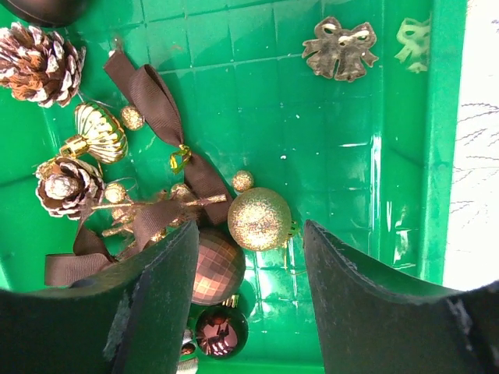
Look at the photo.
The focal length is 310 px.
In pixel coordinates, is x of the gold ball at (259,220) minus x of the pine cone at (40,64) positive or negative?
Positive.
To get the pine cone farther from the gripper, should someone slide it right or left in the camera image?
Left.
